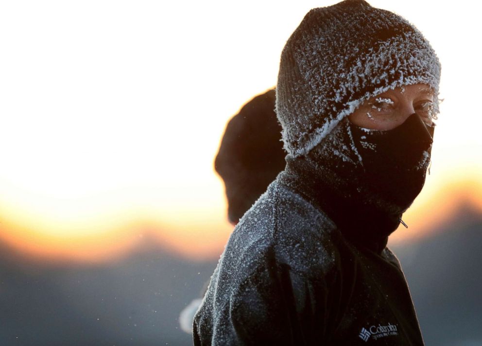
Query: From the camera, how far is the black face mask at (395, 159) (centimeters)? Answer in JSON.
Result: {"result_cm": 105.1}
